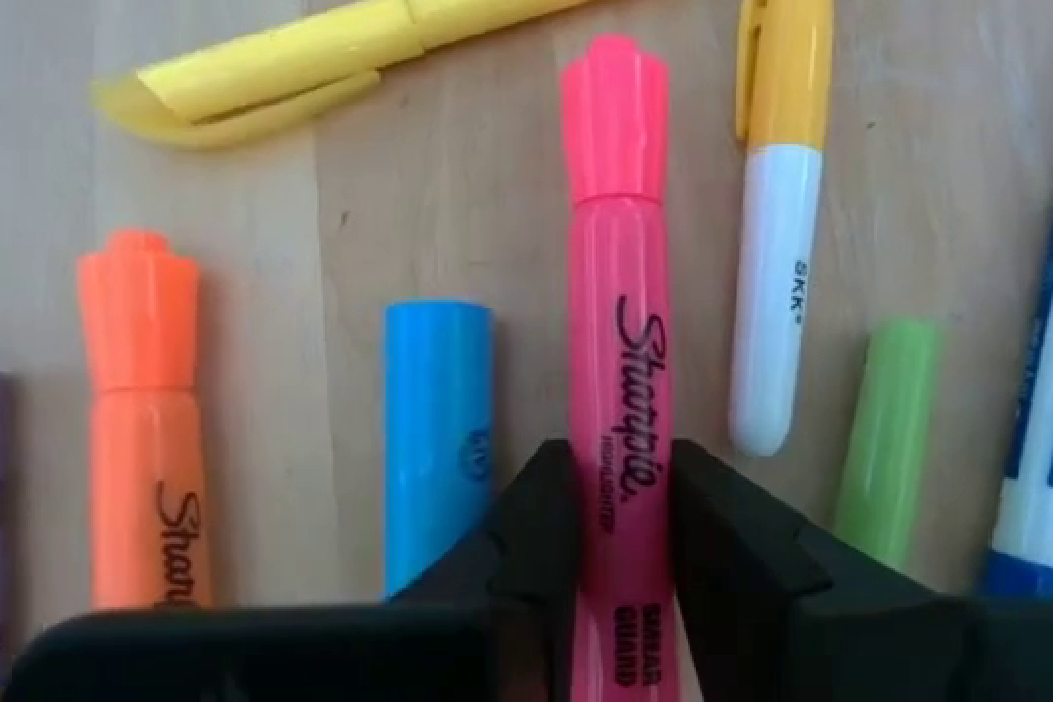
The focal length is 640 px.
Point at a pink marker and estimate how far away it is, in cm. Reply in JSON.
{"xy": [620, 288], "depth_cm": 9.4}
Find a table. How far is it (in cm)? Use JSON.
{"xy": [450, 152], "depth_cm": 11.8}
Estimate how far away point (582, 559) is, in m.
0.094
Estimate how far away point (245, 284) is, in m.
0.120
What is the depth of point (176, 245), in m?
0.122
